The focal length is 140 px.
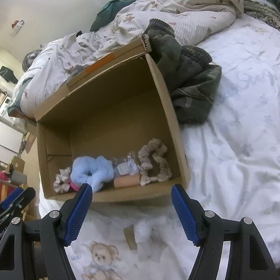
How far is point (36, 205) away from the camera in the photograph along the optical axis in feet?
3.534

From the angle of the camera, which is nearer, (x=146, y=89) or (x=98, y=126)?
(x=146, y=89)

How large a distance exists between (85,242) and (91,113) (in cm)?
30.4

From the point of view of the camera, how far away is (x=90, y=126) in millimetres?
328

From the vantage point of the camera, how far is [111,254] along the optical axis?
205mm

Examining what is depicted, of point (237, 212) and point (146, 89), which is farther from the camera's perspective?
point (146, 89)

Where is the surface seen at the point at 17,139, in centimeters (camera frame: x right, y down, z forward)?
(-237.0, -5.9, 196.8)

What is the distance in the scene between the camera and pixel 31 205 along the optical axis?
1.142 metres

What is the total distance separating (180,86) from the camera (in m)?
0.252

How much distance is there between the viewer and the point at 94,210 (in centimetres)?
26.6

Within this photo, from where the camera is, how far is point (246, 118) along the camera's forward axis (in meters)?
0.209

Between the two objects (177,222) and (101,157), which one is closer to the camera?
(177,222)

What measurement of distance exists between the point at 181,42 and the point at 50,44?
4.065 ft

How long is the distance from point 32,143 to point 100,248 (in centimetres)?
230.8

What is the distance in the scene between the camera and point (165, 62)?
229 mm

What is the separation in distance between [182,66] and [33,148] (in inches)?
88.92

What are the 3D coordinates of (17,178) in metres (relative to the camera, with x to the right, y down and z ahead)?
(-1.560, 0.453, 1.247)

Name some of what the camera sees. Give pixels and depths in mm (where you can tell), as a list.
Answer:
- cardboard tube (126, 181): 245 mm
- blue scrunchie (92, 169): 269 mm
- beige scrunchie (153, 163): 251 mm
- small clear packet (126, 167)
